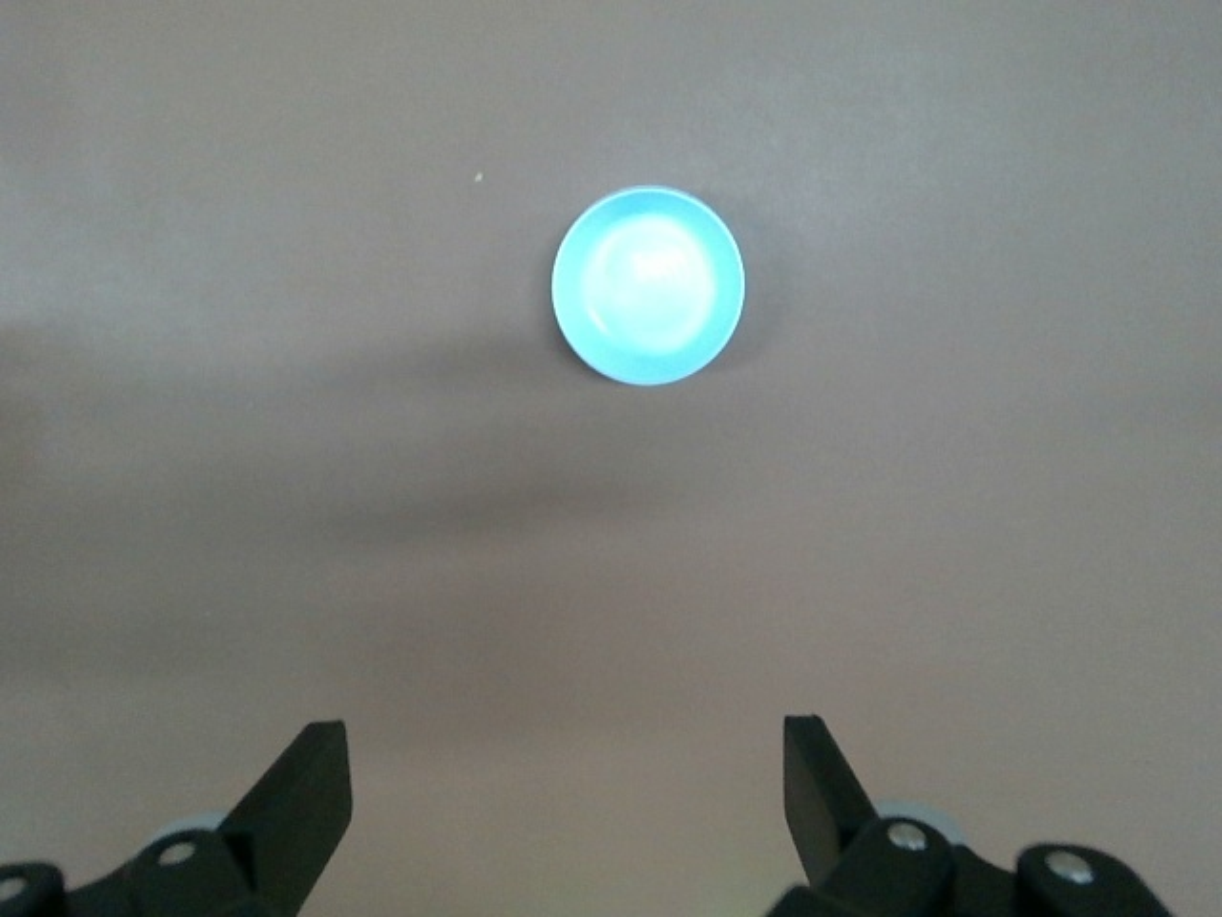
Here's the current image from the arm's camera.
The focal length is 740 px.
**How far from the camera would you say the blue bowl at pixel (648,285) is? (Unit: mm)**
497

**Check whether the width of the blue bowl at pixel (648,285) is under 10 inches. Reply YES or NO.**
YES

